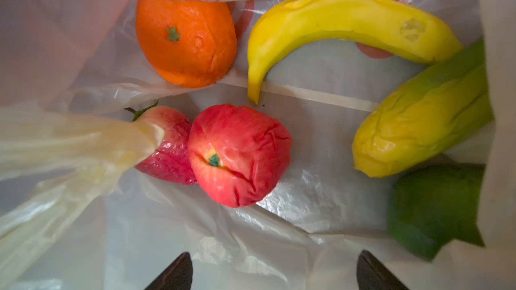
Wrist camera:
If the picture were mirrored horizontally, on which side of the red apple would the green round fruit at (432, 207) show up, right or left? -> left
If the gripper pulled the yellow-green mango sideways toward itself, which way would the yellow-green mango slide, left or right, from the camera's view? -> left
After giving the photo a quarter turn to the left, is the gripper below or above the yellow-green mango? -> below
Suppose the banana stays put and the gripper edges right from the camera's view. Does the gap between them shrink? -> yes
Going to the banana after the red apple, would the gripper head left or right? -> right
If the gripper shifted slightly left, as seen from its camera, would its distance to the green round fruit at (432, 207) become smaller or larger? -> larger
